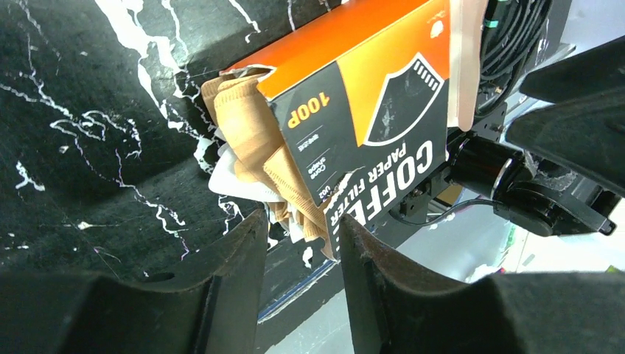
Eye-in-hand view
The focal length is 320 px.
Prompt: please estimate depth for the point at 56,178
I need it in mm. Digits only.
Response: 149

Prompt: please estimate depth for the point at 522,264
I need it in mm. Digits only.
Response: 1097

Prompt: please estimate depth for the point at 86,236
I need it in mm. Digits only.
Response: 168

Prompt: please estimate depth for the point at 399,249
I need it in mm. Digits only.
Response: 412

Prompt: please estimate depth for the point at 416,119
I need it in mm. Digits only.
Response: 216

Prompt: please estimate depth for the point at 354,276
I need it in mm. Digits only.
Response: 100

